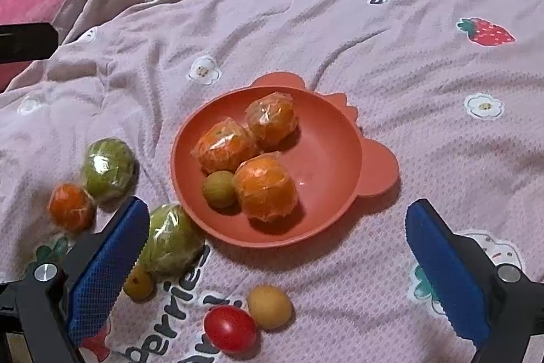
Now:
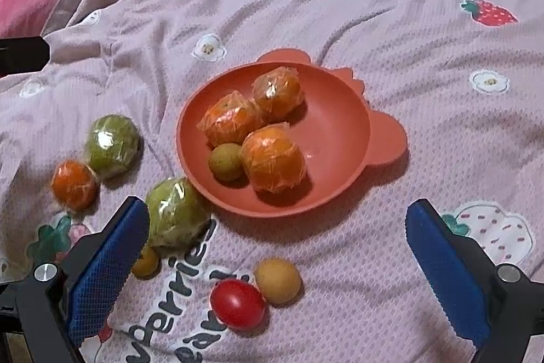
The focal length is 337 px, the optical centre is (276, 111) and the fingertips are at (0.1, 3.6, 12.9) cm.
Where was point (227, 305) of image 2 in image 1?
[219, 330]
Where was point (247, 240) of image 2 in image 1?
[240, 267]
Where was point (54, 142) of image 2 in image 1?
[51, 163]
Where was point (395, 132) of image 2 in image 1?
[387, 162]
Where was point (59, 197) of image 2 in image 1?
[57, 219]
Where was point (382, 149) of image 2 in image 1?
[373, 179]
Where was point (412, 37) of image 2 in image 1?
[407, 59]
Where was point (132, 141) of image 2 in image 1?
[127, 166]
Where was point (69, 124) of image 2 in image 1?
[66, 144]
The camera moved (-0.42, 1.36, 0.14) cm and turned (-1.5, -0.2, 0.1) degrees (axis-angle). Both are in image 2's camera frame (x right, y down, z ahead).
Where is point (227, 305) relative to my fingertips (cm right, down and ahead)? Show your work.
Match in image 1: (219, 330)
Lens distortion: too large to triangulate
Estimated depth ≈ 15.8 cm
Right of the camera ≈ -2.7 cm
Down from the camera ≈ 10.4 cm
From the fingertips = (right, down, depth) - fingertips = (-2.7, 10.4, 15.8) - (0.1, 3.6, 12.9) = (-2.8, 6.8, 2.9) cm
Would the fingertips close on that exact spot? no
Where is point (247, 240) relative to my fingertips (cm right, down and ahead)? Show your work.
Match in image 1: (240, 267)
Lens distortion: too large to triangulate
Estimated depth ≈ 19.8 cm
Right of the camera ≈ -1.8 cm
Down from the camera ≈ 8.1 cm
From the fingertips = (right, down, depth) - fingertips = (-1.8, 8.1, 19.8) - (0.1, 3.6, 12.9) = (-1.9, 4.5, 6.9) cm
Would the fingertips close on that exact spot? no
